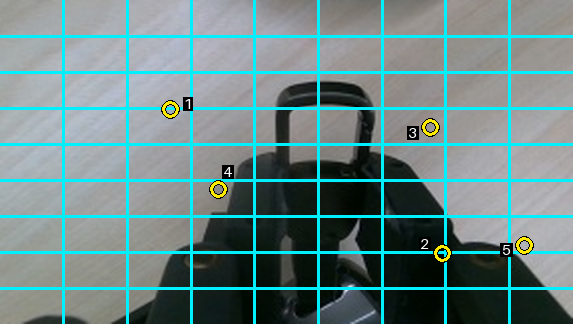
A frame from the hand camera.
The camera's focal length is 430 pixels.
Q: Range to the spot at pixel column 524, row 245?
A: I'd estimate 18.2 centimetres.
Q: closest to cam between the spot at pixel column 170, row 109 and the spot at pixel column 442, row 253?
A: The spot at pixel column 442, row 253 is closer.
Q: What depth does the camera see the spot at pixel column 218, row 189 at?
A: 16.0 centimetres or so.
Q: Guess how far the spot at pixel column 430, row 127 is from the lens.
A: 17.1 centimetres.
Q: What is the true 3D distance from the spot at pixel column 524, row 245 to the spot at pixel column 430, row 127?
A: Roughly 6.6 centimetres in a straight line.
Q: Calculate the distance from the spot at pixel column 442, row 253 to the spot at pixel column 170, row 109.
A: The distance is about 10.9 centimetres.
